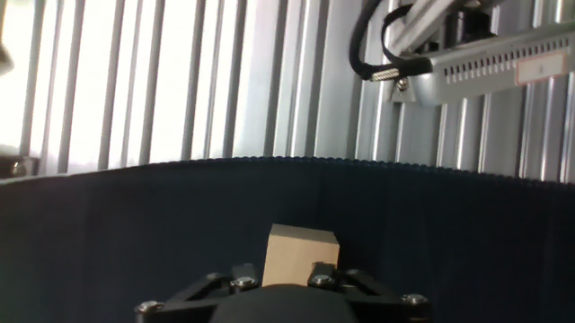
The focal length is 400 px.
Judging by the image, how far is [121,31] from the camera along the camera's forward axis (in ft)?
1.271

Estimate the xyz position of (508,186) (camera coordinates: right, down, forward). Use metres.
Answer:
(0.203, 0.026, 0.379)

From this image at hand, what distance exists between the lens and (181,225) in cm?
38.5

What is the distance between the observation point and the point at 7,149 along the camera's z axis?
1.272ft

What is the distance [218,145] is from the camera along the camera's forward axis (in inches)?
15.23

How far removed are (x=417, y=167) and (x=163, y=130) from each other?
24.3 centimetres

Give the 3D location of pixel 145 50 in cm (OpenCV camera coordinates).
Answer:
(-13.7, -10.2, 38.7)

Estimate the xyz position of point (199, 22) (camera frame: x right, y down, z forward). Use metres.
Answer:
(-0.086, -0.128, 0.387)

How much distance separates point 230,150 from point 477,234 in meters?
0.245

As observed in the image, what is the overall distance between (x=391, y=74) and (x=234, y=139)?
213 millimetres

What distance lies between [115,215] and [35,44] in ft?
0.592

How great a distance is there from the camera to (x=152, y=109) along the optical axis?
387 mm

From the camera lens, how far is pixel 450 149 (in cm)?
38.4

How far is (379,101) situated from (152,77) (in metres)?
0.217

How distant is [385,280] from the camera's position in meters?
0.383

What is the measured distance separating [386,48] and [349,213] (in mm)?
158

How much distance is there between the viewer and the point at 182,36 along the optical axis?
0.387m

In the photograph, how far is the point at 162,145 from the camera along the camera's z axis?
38.7cm
